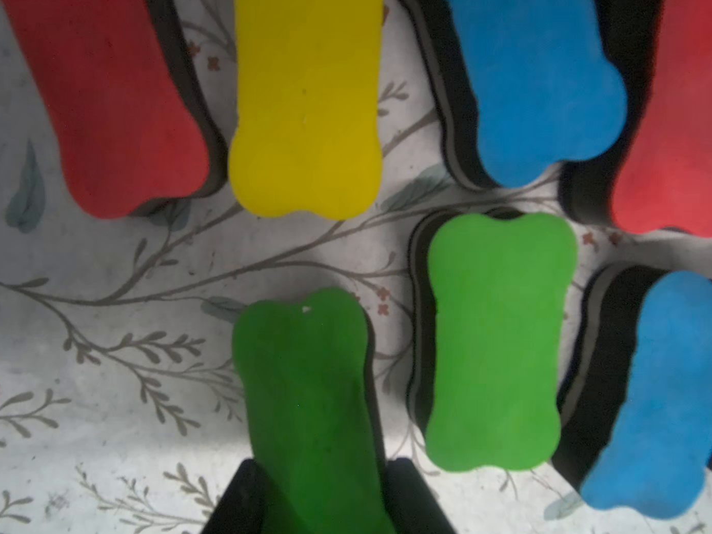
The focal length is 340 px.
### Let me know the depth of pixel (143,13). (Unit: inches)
3in

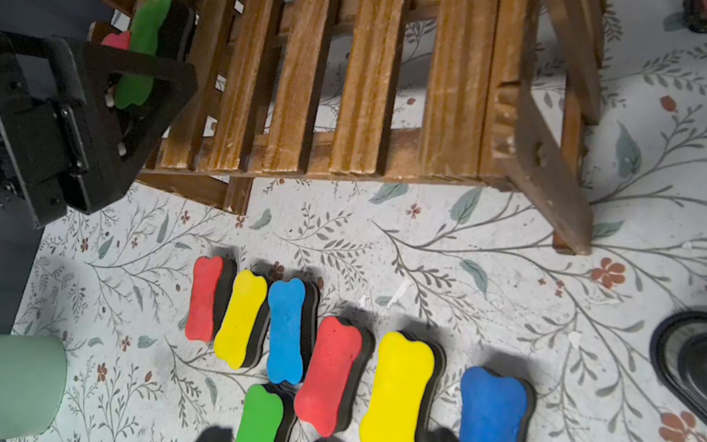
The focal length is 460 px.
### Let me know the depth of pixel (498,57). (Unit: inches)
6in

